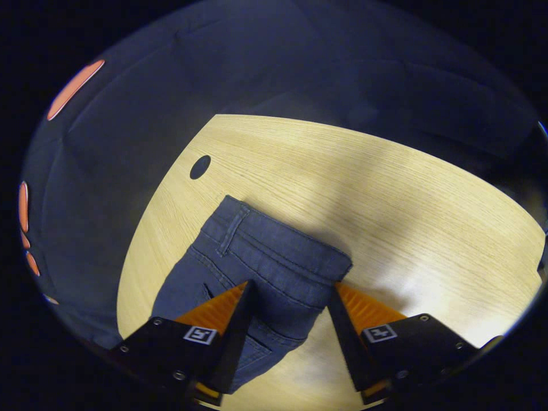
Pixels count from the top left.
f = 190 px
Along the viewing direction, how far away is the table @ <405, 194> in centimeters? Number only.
14.4

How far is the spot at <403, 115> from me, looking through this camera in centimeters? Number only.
46.0

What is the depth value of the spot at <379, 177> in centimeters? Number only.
16.3

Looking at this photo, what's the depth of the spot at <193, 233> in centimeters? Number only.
25.4

